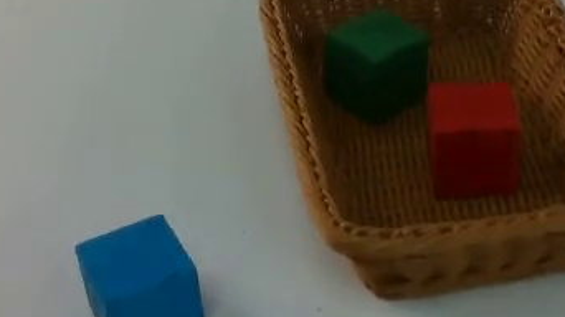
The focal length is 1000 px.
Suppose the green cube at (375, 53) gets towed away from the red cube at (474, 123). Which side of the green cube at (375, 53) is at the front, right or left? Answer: left
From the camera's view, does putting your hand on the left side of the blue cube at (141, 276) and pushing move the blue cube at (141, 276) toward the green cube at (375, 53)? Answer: yes
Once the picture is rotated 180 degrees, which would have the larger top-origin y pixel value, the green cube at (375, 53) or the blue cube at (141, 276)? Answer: the green cube
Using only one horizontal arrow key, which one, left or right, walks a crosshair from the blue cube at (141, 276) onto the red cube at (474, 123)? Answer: right
